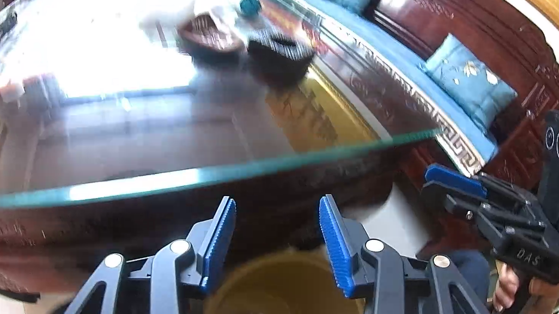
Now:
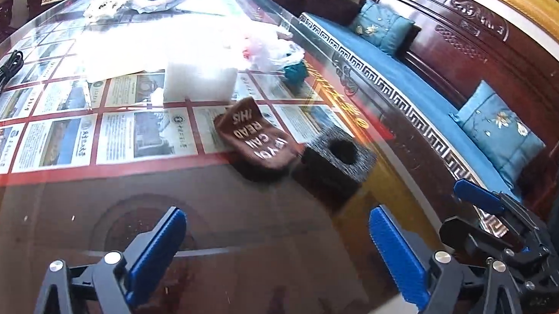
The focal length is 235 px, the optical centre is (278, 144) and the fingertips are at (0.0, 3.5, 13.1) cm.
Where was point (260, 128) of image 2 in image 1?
[214, 31]
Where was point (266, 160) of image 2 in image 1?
[215, 45]
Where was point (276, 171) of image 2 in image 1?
[223, 53]
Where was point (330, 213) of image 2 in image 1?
[274, 93]
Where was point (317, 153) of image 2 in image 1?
[259, 43]
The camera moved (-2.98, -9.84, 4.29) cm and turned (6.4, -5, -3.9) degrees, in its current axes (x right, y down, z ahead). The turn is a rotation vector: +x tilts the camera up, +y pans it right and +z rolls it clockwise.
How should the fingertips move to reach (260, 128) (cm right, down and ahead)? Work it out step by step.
In image 1: (214, 31)
Lens distortion: too large to triangulate
Depth by eye ≈ 24.7 cm
Right of the camera = (x - centre x) × depth / focal length = (260 - 278) × 24.7 / 235 = -1.9 cm
Down from the camera = (y - centre y) × depth / focal length = (128 - 144) × 24.7 / 235 = -1.7 cm
From the fingertips = (right, down, depth) - fingertips = (-1.9, -1.7, 24.7) - (0.0, 3.5, 13.1) = (-1.9, -5.2, 11.6) cm
Between the fingers? no
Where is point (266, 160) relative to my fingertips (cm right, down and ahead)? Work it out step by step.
In image 1: (215, 45)
Lens distortion: too large to triangulate
Depth by eye ≈ 20.8 cm
Right of the camera = (x - centre x) × depth / focal length = (266 - 278) × 20.8 / 235 = -1.1 cm
Down from the camera = (y - centre y) × depth / focal length = (160 - 144) × 20.8 / 235 = 1.4 cm
From the fingertips = (right, down, depth) - fingertips = (-1.1, 1.4, 20.8) - (0.0, 3.5, 13.1) = (-1.1, -2.1, 7.7) cm
Between the fingers? no
